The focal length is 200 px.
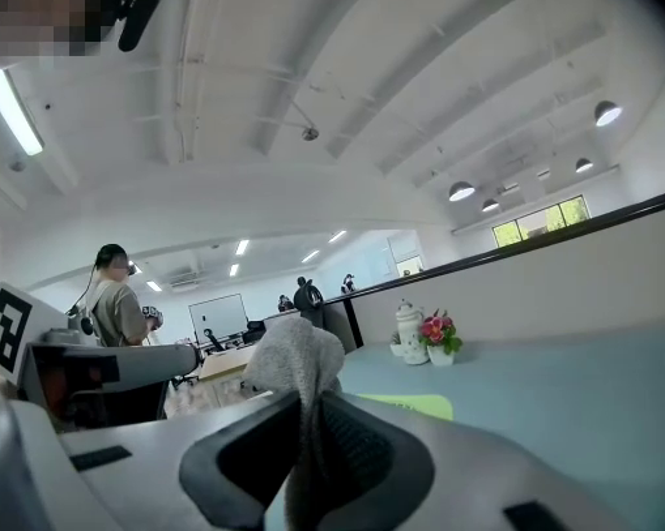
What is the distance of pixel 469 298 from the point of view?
21.22 inches

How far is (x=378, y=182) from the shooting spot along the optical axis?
14.286ft

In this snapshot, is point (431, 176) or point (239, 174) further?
point (431, 176)

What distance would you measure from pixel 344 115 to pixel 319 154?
2.990ft

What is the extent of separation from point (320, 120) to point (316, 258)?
132.82 inches

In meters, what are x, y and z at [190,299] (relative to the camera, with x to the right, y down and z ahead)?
(-3.633, 0.797, 4.229)

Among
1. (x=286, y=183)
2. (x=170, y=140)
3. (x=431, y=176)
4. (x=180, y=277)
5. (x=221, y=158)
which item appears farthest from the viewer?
(x=431, y=176)

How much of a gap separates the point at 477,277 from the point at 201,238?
8.531 feet

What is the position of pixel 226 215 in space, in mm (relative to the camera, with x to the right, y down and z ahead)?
(-1377, -684, 2367)

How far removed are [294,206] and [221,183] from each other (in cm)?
112.7

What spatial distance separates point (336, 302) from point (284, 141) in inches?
114.88

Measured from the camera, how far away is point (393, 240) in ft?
17.768

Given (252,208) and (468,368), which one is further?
(252,208)

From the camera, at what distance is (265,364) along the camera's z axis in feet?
0.328

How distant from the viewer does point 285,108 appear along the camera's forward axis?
2194 mm

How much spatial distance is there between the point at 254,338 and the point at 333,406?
2701 mm

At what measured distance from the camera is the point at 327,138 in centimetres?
321.3

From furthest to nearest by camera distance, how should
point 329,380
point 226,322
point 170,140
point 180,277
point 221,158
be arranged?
point 180,277
point 226,322
point 221,158
point 170,140
point 329,380

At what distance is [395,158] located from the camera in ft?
13.595

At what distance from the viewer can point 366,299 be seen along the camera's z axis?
900 millimetres

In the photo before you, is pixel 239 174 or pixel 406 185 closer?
pixel 239 174

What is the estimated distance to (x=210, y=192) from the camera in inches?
91.01

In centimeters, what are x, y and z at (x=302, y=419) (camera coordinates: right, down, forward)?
(-1.4, 7.6, 7.9)
